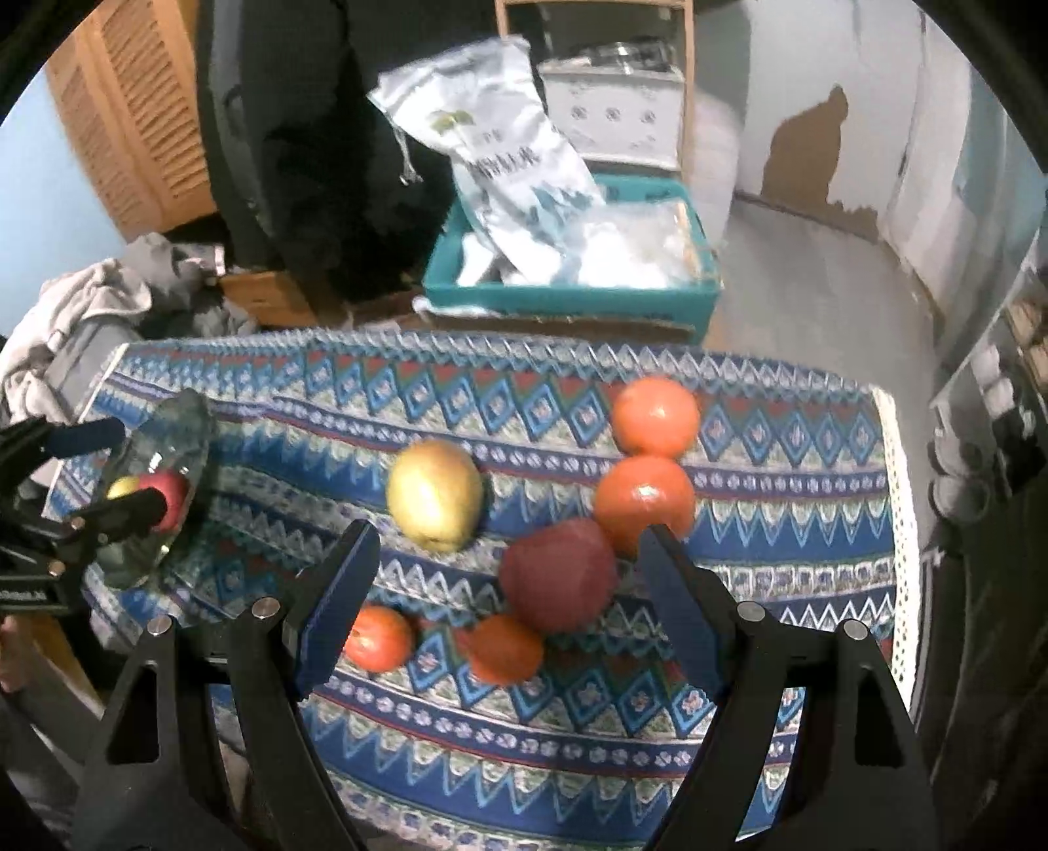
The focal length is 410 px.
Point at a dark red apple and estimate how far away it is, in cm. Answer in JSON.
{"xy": [558, 574], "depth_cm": 20.6}
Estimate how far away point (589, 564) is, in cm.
20.7
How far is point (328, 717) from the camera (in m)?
0.208
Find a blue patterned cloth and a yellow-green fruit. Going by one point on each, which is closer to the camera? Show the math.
Blue patterned cloth: at (644, 704), depth: about 20.5 cm
Yellow-green fruit: at (434, 493), depth: about 24.0 cm
Compare the depths: 20.5 < 24.0
Closer to the camera: blue patterned cloth
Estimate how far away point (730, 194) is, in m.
0.793
